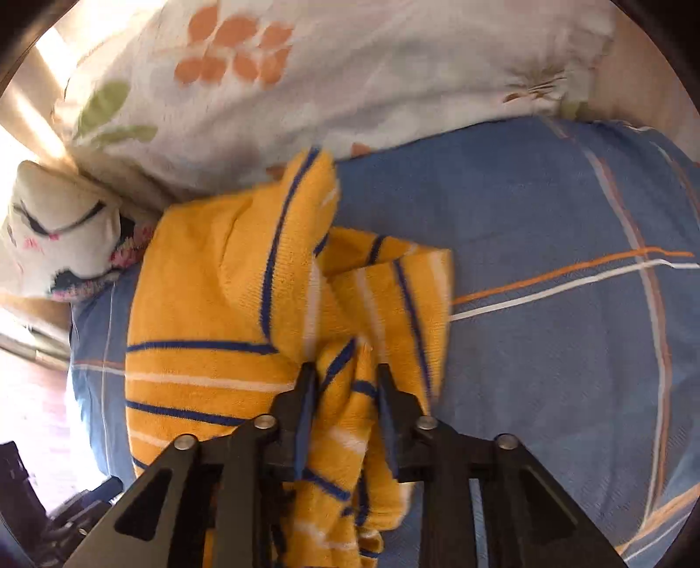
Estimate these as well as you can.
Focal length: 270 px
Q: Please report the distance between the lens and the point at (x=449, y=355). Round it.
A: About 5 inches from the camera.
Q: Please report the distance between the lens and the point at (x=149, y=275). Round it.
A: About 7 inches from the camera.
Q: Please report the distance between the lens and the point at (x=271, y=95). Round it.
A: About 6 inches from the camera.
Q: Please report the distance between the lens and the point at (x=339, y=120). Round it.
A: About 7 inches from the camera.
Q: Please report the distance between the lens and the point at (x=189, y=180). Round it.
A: About 9 inches from the camera.
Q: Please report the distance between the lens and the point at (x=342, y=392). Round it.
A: About 4 inches from the camera.
